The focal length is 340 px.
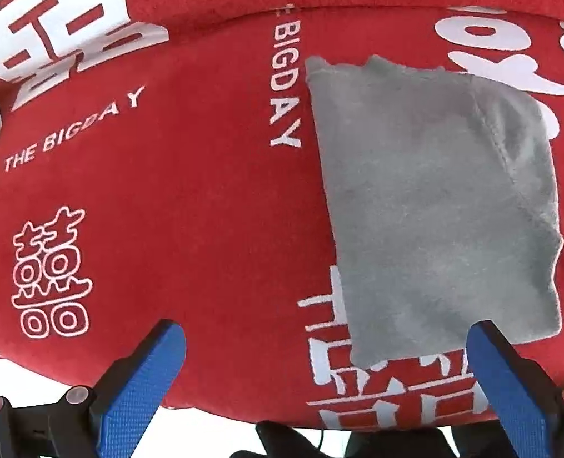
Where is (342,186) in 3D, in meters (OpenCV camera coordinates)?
(0.052, -0.037, 0.291)

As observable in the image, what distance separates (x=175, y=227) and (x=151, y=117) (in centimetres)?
15.4

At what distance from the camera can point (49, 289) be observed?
407 millimetres

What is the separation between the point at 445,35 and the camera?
35.4 cm

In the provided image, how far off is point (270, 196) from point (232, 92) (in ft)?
0.480

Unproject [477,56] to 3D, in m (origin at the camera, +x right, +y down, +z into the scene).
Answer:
(0.236, -0.216, 0.339)

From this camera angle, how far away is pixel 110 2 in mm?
341

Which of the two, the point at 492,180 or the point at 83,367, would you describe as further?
the point at 83,367

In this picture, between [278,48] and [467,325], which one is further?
[278,48]

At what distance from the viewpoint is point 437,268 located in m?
0.267

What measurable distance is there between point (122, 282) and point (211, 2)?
1.199ft

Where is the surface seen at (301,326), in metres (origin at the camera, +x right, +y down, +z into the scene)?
(0.018, 0.098, 0.337)

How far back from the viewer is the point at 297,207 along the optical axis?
1.155ft

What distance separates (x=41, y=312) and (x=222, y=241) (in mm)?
318

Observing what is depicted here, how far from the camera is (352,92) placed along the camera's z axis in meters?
0.311

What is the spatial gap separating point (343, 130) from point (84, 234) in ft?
1.150

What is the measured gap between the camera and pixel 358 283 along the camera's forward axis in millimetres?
282

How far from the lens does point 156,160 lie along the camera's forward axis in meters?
0.406

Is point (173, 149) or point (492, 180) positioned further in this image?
point (173, 149)

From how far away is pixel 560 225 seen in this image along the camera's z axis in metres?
0.283

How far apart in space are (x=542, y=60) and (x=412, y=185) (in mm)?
301
